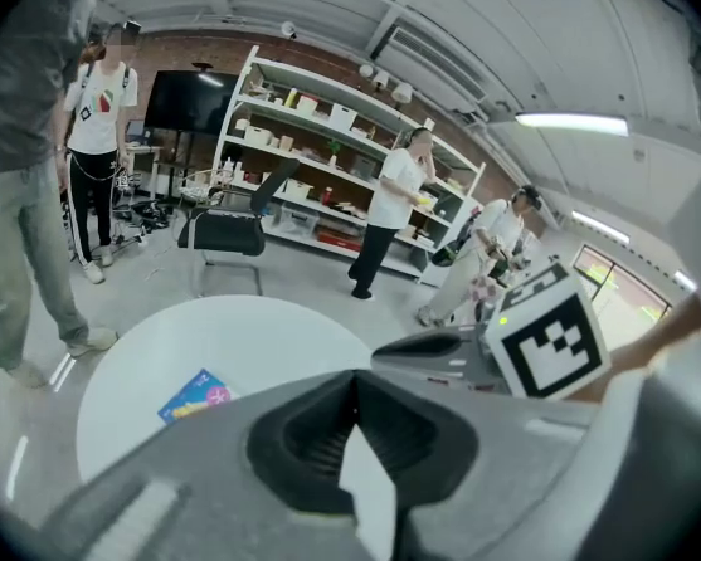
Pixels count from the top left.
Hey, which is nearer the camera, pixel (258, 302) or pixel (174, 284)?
Pixel (258, 302)

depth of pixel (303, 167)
About 2.06 m

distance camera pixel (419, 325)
About 1.80 m

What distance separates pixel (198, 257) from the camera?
About 1.29 m

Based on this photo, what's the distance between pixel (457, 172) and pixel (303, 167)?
About 2.15 m

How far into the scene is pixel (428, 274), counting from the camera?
About 2.67 m

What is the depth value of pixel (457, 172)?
About 2.34 m

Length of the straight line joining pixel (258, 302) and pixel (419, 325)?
About 1.72 m

